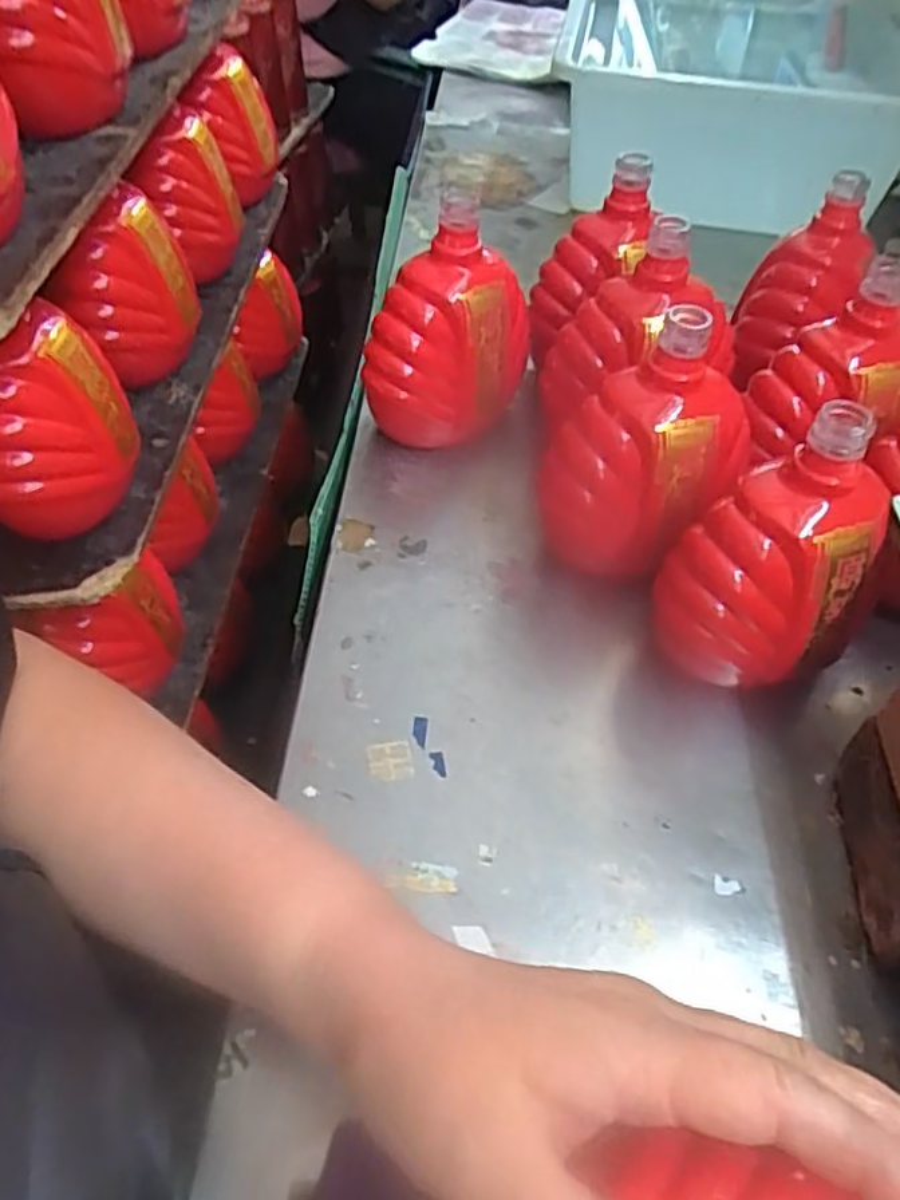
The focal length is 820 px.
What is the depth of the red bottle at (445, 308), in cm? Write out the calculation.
Edges: (499, 253), (396, 443)
Real size: about 14.9 cm
Size in the image = sqrt((499 - 396)^2 + (443 - 253)^2) = 216 px
Distance from the camera = focal length * real size / size in the image = 820 * 14.9 / 216 = 56.6 cm
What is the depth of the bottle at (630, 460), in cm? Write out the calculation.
Edges: (722, 373), (551, 553)
Real size: about 14.7 cm
Size in the image = sqrt((722 - 551)^2 + (553 - 373)^2) = 248 px
Distance from the camera = focal length * real size / size in the image = 820 * 14.7 / 248 = 48.6 cm
